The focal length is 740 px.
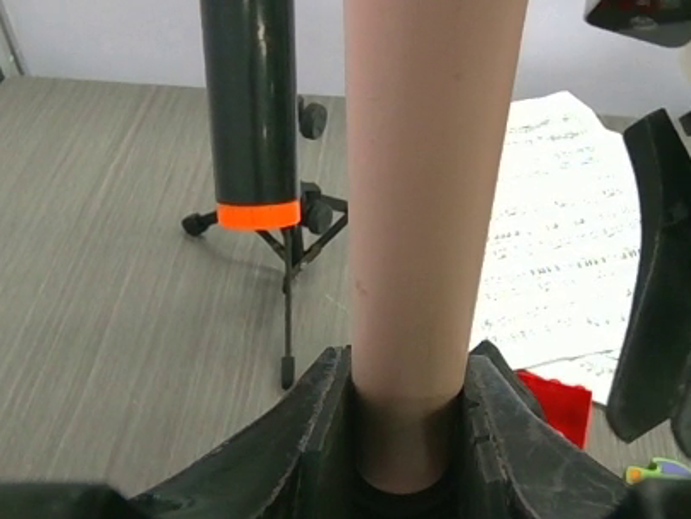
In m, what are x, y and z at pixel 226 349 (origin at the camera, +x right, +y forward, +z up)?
(-0.081, 0.520, -0.062)

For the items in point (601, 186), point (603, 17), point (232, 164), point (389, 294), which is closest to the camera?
point (389, 294)

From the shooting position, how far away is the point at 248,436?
99mm

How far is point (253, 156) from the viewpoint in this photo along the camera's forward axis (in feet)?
0.933

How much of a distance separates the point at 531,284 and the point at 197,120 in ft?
1.159

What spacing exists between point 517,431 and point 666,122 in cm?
19.9

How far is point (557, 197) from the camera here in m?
0.620

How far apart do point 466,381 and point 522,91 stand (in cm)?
66.0

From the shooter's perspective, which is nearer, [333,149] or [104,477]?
[104,477]

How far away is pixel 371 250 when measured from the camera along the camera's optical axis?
10.2cm

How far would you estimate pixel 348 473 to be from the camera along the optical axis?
0.134m

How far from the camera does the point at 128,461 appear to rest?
462mm

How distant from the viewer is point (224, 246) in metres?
0.590

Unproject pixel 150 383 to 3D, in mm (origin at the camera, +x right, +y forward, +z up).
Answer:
(-128, 502, -83)

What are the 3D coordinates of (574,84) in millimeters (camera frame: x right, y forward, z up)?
(230, 723, 175)

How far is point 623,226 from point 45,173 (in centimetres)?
49.3

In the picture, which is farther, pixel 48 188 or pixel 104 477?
pixel 48 188

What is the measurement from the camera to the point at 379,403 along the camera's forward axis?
0.122 metres

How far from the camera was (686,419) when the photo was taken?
0.642 feet

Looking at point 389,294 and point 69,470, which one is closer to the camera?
point 389,294

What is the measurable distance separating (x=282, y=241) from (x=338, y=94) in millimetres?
250

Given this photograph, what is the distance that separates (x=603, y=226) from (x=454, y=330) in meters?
0.524

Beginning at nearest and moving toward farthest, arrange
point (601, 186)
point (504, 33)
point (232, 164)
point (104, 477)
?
point (504, 33) < point (232, 164) < point (104, 477) < point (601, 186)
